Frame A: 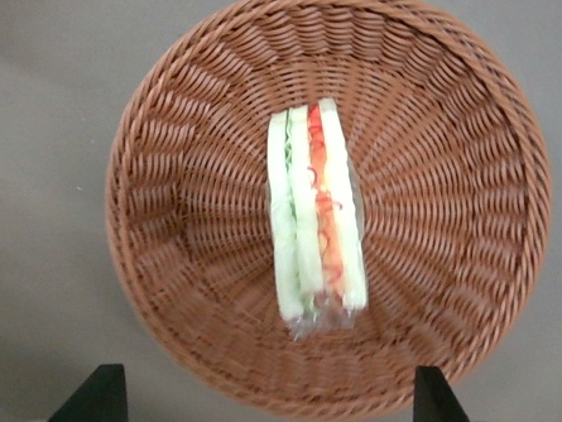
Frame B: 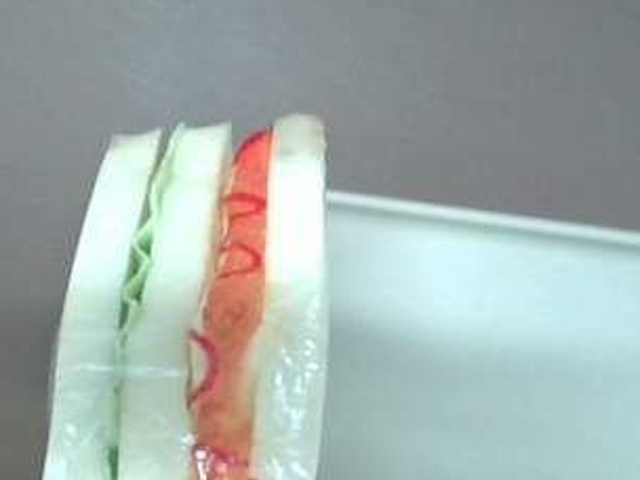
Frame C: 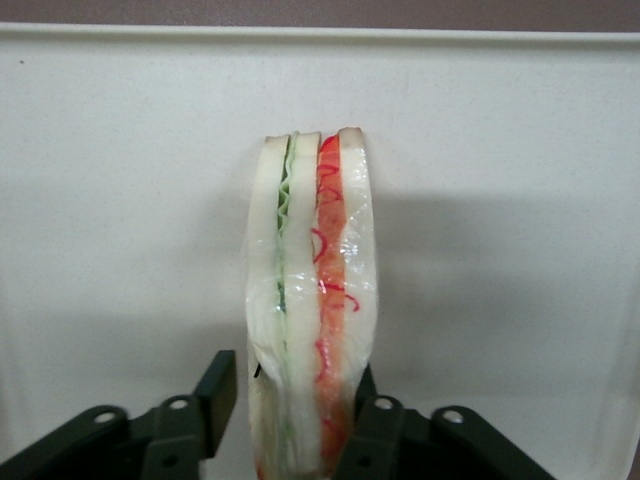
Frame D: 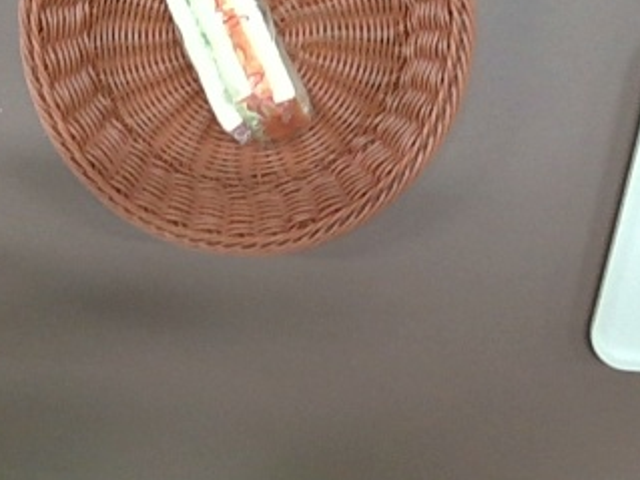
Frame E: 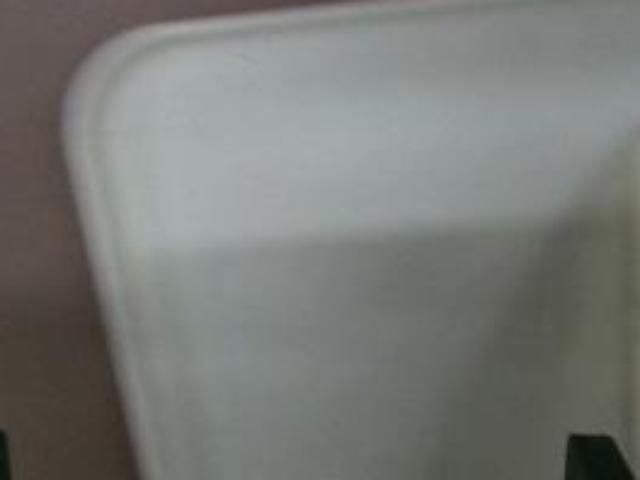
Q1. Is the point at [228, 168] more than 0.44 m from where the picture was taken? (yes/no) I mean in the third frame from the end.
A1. no

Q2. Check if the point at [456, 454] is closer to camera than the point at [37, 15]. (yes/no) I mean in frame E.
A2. no

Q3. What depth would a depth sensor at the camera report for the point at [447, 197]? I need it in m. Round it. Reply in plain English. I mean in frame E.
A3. Roughly 0.29 m from the viewpoint.

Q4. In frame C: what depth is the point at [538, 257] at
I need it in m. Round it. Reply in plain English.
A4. 0.20 m or so.

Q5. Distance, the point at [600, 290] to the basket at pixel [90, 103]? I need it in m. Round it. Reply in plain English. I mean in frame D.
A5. It comes to 0.41 m.

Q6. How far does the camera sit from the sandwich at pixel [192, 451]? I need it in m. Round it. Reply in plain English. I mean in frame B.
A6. Close to 0.13 m.

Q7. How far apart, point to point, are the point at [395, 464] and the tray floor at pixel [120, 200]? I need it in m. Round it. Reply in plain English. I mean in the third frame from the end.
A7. Roughly 0.18 m.

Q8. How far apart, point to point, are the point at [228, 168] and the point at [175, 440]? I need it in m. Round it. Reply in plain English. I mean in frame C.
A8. It comes to 0.13 m.

